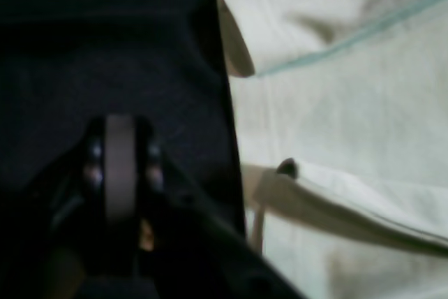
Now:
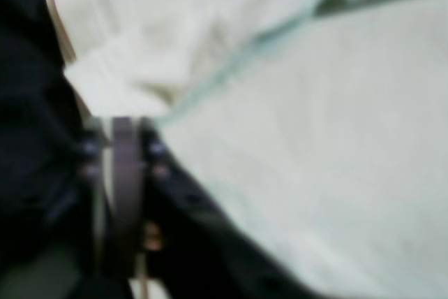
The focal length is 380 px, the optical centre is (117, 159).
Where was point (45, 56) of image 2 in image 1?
out of view
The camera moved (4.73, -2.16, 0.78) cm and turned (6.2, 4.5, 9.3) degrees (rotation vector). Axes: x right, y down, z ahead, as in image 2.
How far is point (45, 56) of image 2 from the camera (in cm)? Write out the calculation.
Same point in image 1: out of view, so can't triangulate
Depth ≈ 19.6 cm
